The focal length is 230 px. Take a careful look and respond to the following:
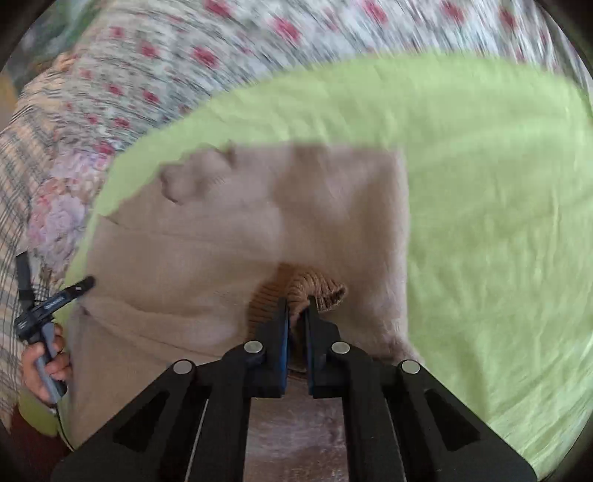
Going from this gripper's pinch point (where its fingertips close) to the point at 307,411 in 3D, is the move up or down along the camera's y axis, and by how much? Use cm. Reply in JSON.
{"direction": "down", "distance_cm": 6.0}

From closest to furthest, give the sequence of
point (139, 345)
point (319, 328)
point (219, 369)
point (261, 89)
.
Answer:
1. point (219, 369)
2. point (319, 328)
3. point (139, 345)
4. point (261, 89)

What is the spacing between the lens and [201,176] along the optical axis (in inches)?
10.12

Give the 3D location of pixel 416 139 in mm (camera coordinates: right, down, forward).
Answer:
(123, -109, 191)

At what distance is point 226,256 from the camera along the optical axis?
195 mm

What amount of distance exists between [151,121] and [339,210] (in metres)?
0.484

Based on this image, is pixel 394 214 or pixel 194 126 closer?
pixel 394 214

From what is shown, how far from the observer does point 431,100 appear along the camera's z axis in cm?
20.4

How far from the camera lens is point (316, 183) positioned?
19.7 centimetres

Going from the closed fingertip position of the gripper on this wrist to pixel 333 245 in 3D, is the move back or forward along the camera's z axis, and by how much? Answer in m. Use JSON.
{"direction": "forward", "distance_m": 0.038}

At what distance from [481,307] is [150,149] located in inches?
20.99

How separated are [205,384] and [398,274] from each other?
0.118 meters

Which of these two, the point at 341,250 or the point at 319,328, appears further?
the point at 341,250

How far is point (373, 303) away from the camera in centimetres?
12.5

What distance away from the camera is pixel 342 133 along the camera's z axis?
0.230m

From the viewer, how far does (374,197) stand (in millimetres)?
167

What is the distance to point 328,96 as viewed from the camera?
0.845ft

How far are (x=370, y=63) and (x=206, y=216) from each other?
0.332 metres

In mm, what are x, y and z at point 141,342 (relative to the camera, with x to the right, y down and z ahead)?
(-144, 89, 168)

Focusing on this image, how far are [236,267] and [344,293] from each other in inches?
3.71

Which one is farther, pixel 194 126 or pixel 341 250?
pixel 194 126

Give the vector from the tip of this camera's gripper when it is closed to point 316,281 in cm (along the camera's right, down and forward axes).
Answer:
(1.2, -1.5, 1.1)

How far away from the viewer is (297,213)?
19.6 cm

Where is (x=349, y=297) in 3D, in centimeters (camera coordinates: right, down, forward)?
(3.4, 3.1, 13.8)

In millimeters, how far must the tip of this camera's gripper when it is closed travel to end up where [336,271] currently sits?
42

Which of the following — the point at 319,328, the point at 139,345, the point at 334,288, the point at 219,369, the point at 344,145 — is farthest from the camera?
the point at 344,145

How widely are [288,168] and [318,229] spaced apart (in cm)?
8.6
